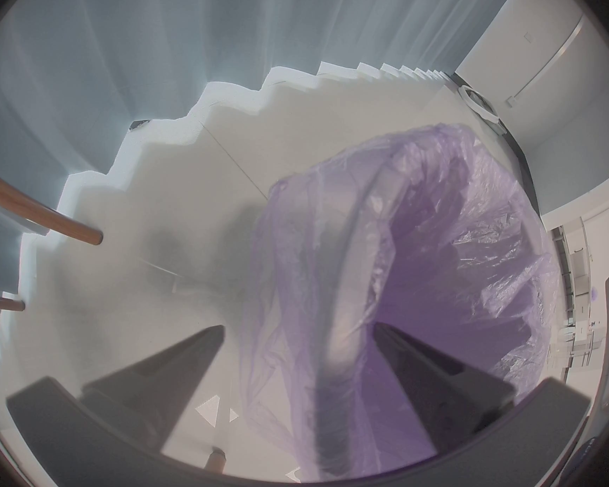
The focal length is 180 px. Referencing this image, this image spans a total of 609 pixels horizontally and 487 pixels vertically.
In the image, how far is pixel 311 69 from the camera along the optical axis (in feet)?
1.50

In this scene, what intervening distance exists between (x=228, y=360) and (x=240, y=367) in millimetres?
21

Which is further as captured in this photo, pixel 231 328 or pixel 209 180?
pixel 209 180

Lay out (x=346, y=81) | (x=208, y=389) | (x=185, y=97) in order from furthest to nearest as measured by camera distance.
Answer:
(x=346, y=81) → (x=185, y=97) → (x=208, y=389)

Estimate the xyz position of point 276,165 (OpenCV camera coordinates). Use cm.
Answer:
(-5.7, -16.1, 35.4)

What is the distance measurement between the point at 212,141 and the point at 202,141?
24 mm

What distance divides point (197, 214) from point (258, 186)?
0.407 feet

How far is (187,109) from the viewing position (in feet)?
1.01

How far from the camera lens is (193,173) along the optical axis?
0.29 m

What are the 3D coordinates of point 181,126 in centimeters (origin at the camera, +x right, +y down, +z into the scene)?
(-28.1, -26.9, 31.7)

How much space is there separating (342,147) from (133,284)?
51.1 cm

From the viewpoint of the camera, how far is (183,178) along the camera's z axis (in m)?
0.29

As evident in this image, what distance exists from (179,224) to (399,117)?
0.69 m

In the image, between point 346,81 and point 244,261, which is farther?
point 346,81

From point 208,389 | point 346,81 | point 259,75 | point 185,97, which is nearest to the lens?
point 208,389

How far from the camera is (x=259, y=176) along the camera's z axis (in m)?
0.34

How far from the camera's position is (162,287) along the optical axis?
0.23 meters

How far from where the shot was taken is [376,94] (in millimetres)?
513

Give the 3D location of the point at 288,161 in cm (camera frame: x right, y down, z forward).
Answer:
(-3.2, -17.3, 36.4)

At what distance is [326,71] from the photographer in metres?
0.50

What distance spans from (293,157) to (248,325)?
336mm

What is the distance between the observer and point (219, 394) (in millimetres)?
207

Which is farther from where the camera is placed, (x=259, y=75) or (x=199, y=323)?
(x=259, y=75)
